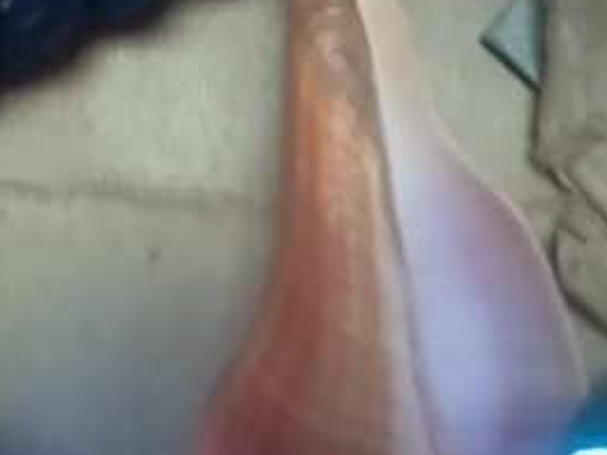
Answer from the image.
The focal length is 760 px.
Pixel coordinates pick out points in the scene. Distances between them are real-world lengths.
### How far do you reckon the point at (282, 1) is from the point at (591, 176)?
0.038 m

### What's the camera's distance to the point at (504, 243)?
0.079 m

### Tell me how far into the scene the point at (591, 176) sits, measured from the camera.
0.084 m

